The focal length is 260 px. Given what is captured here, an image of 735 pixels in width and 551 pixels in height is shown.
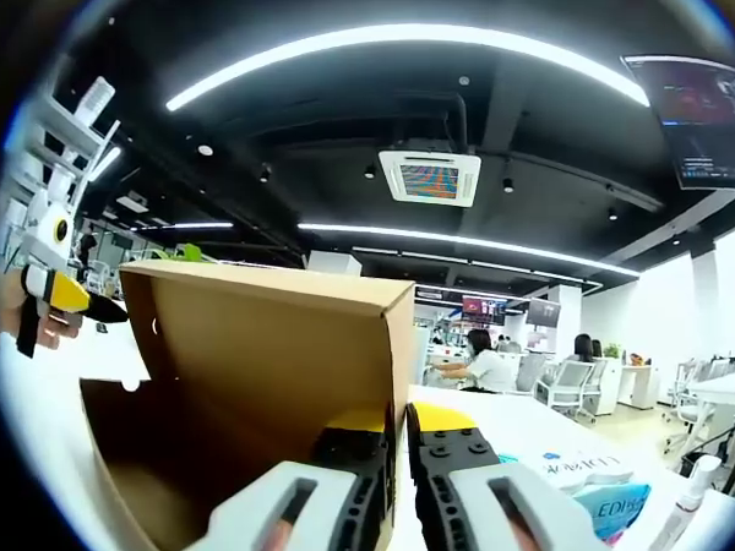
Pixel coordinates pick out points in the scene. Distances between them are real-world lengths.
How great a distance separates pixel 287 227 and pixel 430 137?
3.351 m

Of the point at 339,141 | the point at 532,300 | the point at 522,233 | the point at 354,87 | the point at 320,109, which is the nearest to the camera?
the point at 354,87

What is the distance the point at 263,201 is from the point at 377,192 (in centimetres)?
193.8

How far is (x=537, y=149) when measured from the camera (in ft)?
6.588

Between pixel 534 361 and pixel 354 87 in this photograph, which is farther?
pixel 534 361

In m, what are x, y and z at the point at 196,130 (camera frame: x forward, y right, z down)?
(2.304, -2.173, -1.810)

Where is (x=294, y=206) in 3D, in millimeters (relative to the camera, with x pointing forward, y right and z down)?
(4026, -1207, -1136)

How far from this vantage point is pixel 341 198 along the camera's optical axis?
3.665 metres

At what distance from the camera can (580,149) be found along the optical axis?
1.742 metres

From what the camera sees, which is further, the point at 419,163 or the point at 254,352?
the point at 419,163

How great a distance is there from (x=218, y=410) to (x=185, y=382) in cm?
3.8

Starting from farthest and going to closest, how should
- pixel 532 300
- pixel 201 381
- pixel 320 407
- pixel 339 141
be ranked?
pixel 532 300 → pixel 339 141 → pixel 201 381 → pixel 320 407

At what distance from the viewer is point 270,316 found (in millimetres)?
108

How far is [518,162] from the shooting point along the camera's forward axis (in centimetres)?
225.8

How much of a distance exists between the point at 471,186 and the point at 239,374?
8.939 ft

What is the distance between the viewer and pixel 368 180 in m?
3.176

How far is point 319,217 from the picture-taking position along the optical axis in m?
4.283

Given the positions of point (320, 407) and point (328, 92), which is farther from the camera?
point (328, 92)

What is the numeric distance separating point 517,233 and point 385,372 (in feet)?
14.207

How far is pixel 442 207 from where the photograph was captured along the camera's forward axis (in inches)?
136.16

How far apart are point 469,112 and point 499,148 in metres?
0.538

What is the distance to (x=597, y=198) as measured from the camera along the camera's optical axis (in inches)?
88.19

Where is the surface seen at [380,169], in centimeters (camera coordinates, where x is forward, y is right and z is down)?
(291.2, 13.5, -127.1)
